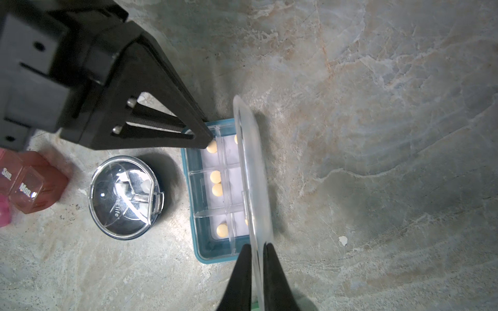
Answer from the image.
A grasp on the lid at (126, 197) requires a jaw opening of about 0.072 m.
The image puts the lid at (126, 197) at a depth of 0.168 m.
